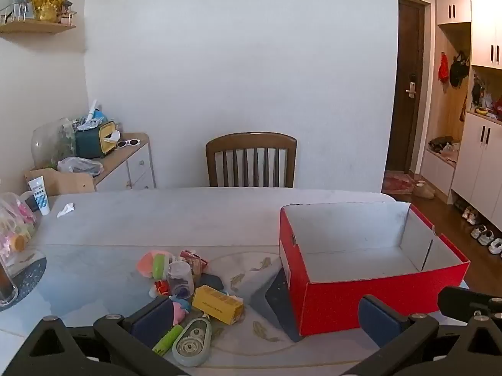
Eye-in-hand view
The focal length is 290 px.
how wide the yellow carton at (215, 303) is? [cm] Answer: Maybe 3.9 centimeters.
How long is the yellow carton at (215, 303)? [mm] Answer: Estimated 76 millimeters.
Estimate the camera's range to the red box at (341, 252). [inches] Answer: 22.8 inches or so.
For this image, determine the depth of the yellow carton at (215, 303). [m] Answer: 0.414 meters, roughly.
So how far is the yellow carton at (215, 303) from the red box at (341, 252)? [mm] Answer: The distance is about 291 millimeters.
